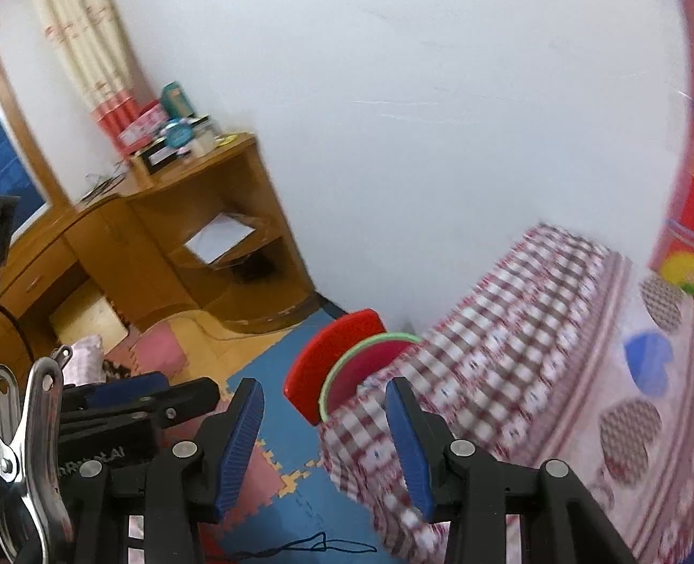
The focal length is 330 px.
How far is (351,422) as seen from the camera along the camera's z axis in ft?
0.873

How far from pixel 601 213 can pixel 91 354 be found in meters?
1.300

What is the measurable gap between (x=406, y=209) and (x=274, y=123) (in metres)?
0.438

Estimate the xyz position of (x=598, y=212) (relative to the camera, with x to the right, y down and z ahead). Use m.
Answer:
(0.318, -0.092, 0.321)

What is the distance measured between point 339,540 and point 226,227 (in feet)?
3.906

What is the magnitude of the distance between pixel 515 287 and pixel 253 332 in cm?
127.0

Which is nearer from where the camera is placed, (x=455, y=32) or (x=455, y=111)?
(x=455, y=32)

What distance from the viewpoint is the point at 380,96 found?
48.6cm

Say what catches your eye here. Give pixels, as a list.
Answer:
- dark thread [315, 544]

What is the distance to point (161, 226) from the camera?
3.854ft

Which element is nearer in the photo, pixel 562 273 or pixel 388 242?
pixel 562 273

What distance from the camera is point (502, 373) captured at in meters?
0.263

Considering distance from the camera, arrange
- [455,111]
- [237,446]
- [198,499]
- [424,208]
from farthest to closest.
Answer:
[424,208]
[455,111]
[237,446]
[198,499]

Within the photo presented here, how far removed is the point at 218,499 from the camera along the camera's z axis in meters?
0.060

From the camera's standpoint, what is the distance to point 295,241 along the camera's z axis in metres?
1.197

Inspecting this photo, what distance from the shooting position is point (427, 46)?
0.360 metres

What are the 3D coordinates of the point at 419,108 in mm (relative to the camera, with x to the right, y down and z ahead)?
(114, -266, 449)

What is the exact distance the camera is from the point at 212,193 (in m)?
1.273
